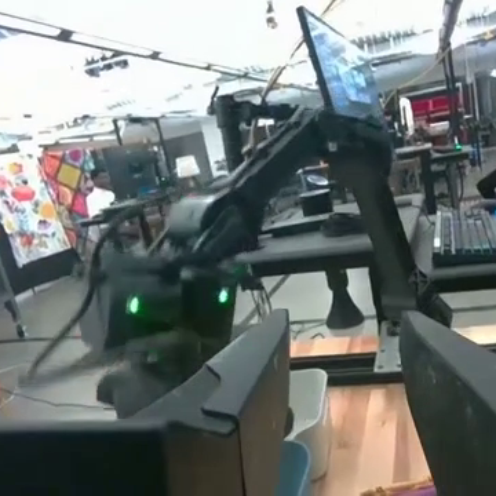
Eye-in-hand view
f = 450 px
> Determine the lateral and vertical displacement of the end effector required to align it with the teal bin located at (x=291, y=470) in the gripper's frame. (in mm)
27 mm to the left / 344 mm down
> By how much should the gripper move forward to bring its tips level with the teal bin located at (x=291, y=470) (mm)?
288 mm
